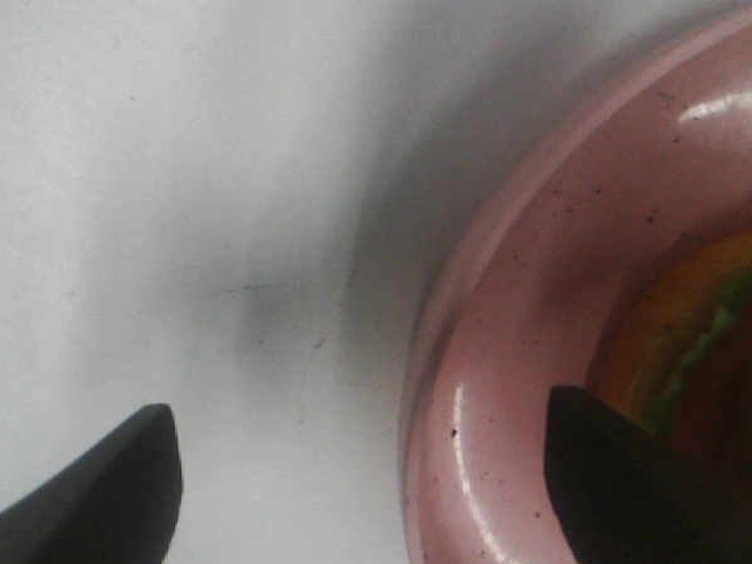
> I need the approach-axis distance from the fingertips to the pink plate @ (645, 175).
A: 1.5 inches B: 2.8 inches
A: 1.5 inches
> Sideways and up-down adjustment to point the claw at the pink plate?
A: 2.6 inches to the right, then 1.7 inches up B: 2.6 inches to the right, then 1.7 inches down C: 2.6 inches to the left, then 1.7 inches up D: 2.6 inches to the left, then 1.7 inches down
A: 2.6 inches to the right, then 1.7 inches up
